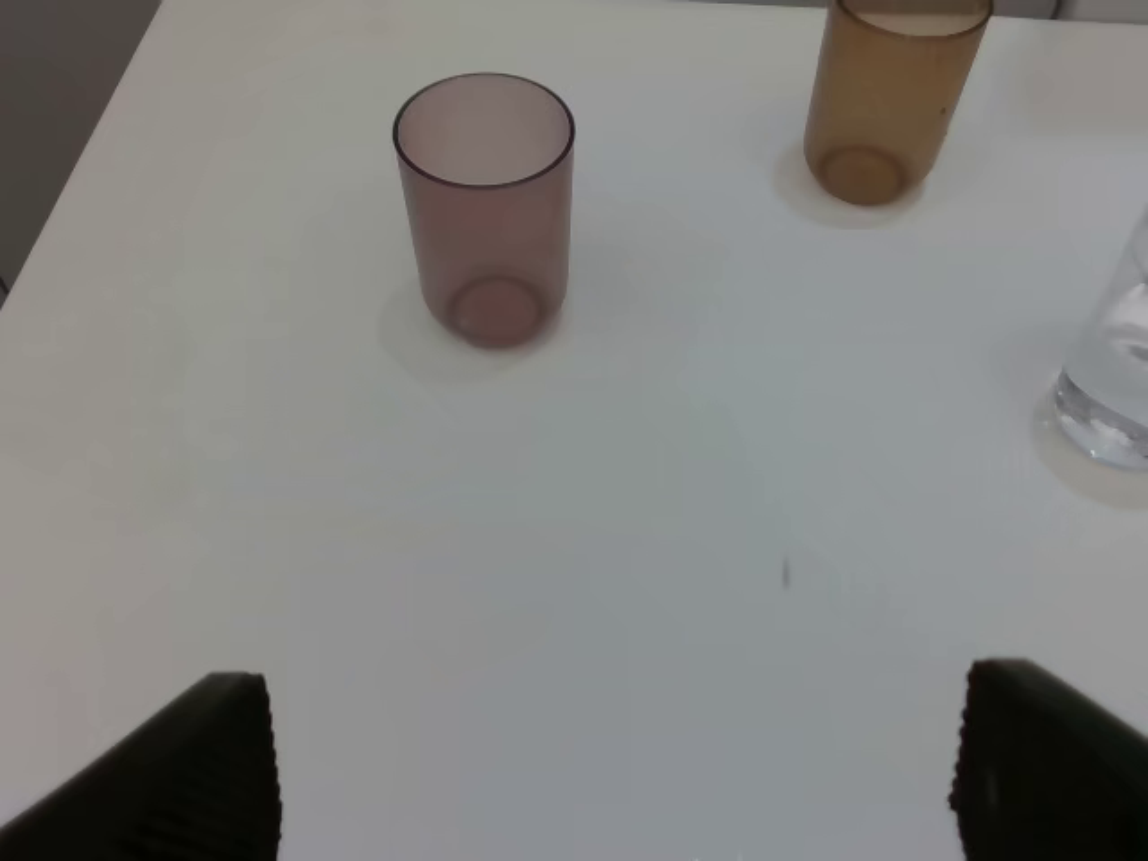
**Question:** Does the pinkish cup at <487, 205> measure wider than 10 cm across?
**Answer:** No

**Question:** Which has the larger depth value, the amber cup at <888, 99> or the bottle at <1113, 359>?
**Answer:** The amber cup

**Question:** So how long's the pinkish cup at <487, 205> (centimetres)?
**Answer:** 10.4 cm

